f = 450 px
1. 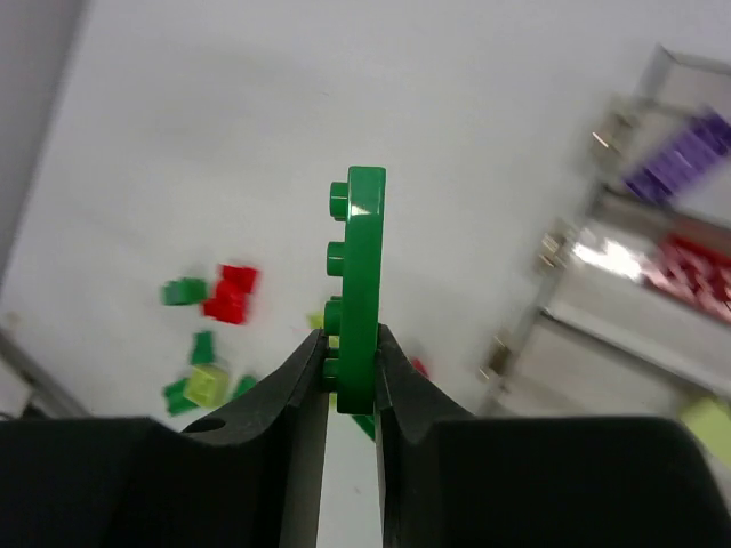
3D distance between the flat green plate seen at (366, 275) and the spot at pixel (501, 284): 0.242m.
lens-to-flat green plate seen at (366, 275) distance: 0.115m.
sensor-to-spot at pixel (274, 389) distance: 0.091m.
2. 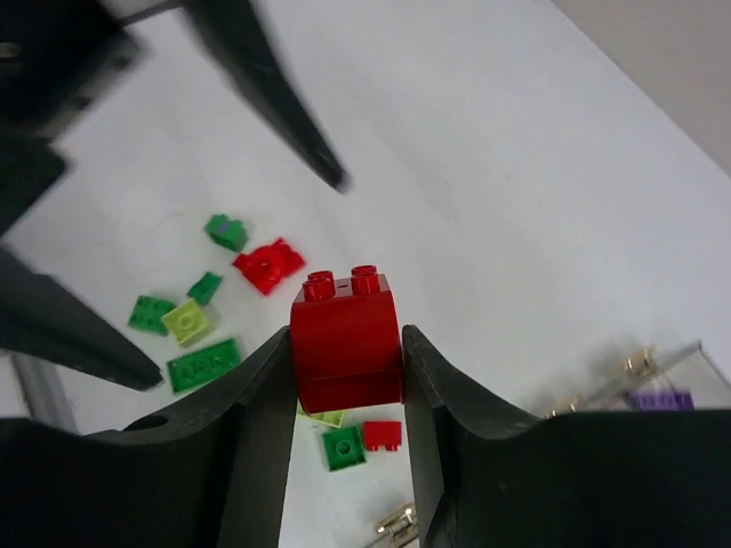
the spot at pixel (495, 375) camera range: 0.413m.
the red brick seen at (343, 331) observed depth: 0.132m.
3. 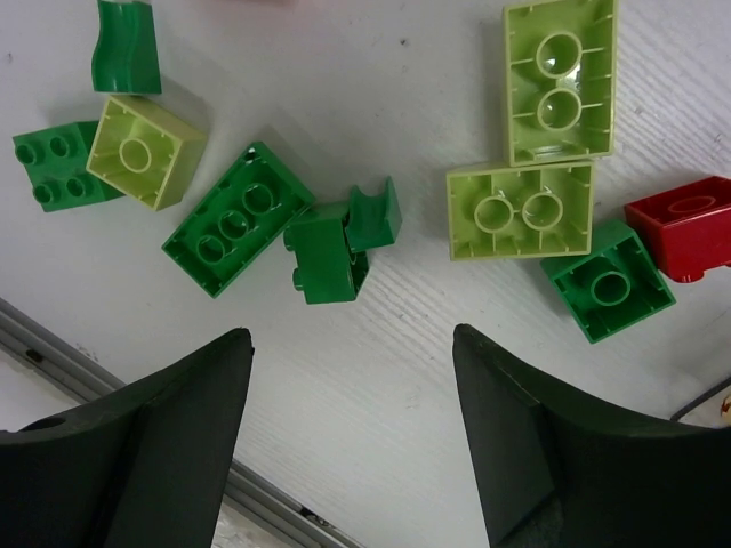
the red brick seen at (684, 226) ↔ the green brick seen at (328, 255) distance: 0.115m.
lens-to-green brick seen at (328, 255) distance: 0.161m.
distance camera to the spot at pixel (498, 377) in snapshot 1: 0.334m.
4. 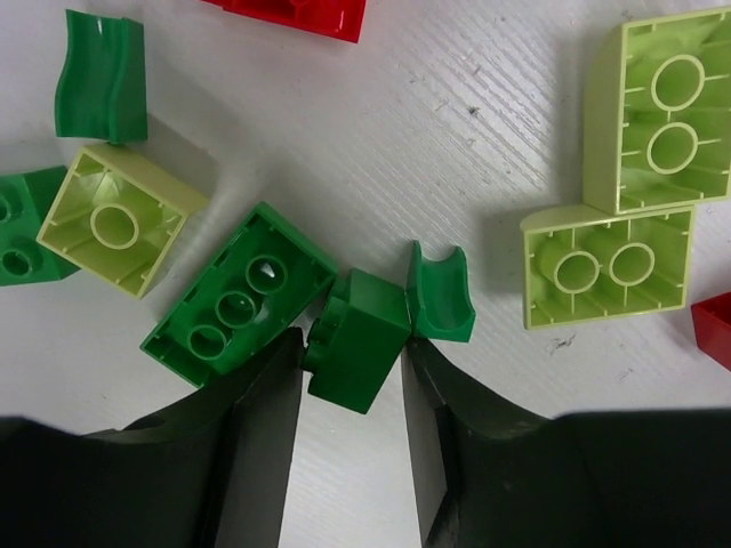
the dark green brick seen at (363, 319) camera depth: 0.127m.
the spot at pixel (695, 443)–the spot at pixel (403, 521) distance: 0.186m.
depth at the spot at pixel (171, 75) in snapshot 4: 0.129m.
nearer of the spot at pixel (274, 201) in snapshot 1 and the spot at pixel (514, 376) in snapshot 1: The spot at pixel (514, 376) in snapshot 1.
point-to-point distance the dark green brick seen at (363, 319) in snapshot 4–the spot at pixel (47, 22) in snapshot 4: 0.120m.
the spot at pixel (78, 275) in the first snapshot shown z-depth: 0.548m.
